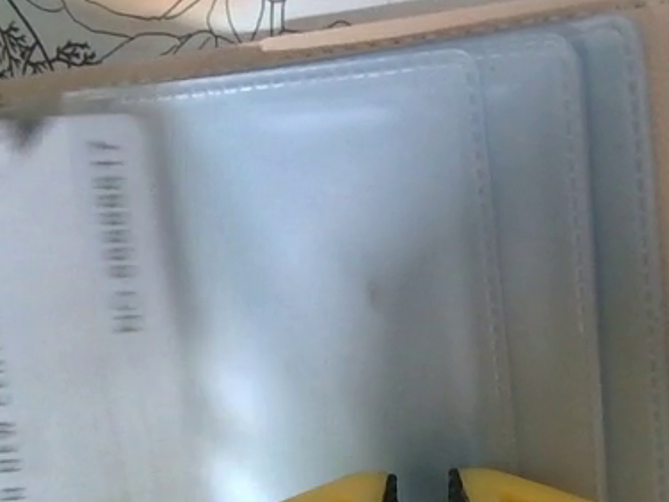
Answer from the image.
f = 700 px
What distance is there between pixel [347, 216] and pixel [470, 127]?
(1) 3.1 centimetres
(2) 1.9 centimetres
(2)

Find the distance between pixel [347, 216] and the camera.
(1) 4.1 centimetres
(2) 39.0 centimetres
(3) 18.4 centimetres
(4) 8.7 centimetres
(4)

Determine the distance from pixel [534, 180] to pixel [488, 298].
1.5 centimetres

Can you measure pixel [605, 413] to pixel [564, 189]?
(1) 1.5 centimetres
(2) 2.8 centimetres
(2)

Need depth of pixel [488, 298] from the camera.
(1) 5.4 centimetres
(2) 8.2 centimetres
(2)

